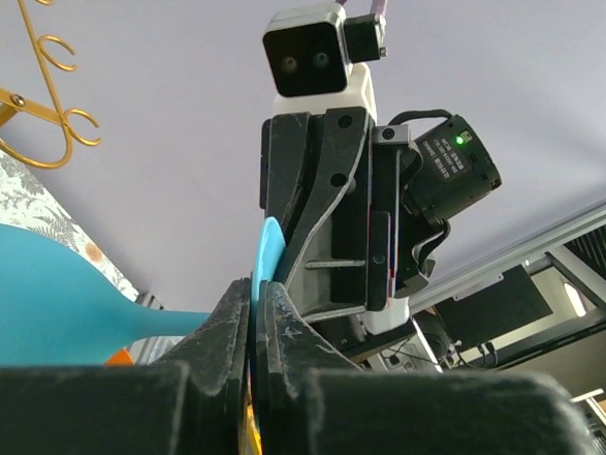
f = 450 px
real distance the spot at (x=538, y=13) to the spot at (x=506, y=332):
619 mm
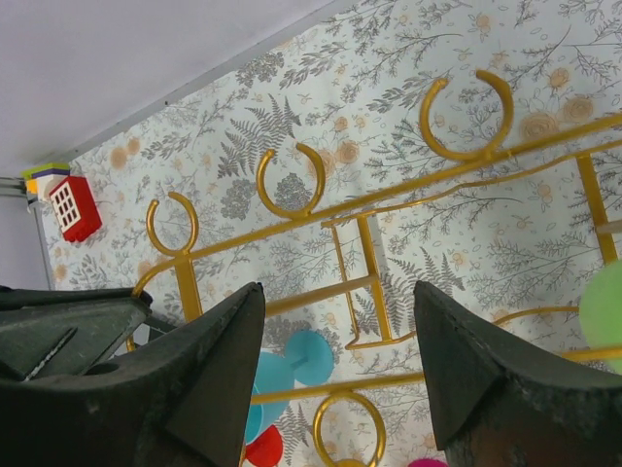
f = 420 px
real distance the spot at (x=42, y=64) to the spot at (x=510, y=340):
645 mm
